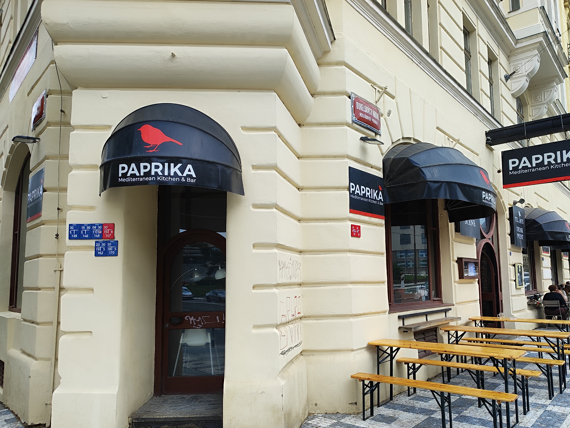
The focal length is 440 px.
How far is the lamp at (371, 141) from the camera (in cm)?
576.4
